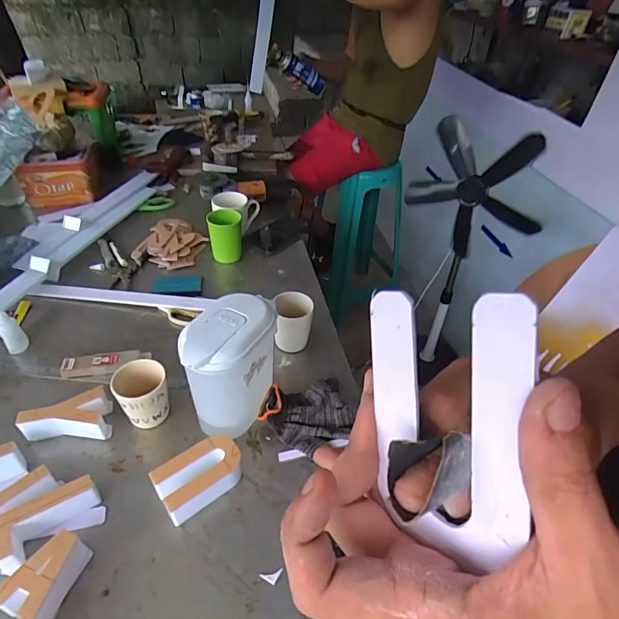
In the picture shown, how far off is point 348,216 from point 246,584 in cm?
159.7

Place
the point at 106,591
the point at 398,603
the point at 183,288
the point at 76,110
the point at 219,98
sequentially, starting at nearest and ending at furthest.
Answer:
the point at 398,603 < the point at 106,591 < the point at 183,288 < the point at 76,110 < the point at 219,98

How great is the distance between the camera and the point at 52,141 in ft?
3.818

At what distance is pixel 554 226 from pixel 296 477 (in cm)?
161.1

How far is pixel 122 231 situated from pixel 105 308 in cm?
29.8

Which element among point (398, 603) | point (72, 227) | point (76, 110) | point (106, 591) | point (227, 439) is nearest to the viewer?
point (398, 603)

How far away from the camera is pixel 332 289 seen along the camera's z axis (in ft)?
7.413

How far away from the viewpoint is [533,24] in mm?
1539

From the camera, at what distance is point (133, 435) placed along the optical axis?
64.1 cm

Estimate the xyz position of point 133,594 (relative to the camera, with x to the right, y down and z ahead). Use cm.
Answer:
(-20.1, 32.5, 48.3)

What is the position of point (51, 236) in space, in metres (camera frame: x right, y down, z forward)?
(-0.619, -0.175, 1.017)

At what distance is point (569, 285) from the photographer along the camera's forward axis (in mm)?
1030

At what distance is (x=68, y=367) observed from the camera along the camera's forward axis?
2.374ft

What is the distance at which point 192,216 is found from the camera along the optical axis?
114.7 cm

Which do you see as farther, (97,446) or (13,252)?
(13,252)

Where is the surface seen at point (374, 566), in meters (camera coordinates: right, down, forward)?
(0.023, 0.092, 0.152)

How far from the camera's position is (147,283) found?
0.944m

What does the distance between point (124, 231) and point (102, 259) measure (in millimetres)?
120

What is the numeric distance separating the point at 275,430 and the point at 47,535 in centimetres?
31.6

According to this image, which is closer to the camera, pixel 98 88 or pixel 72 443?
pixel 72 443

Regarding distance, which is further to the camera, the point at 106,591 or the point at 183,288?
the point at 183,288

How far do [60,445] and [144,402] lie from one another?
0.567ft

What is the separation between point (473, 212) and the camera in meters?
1.303
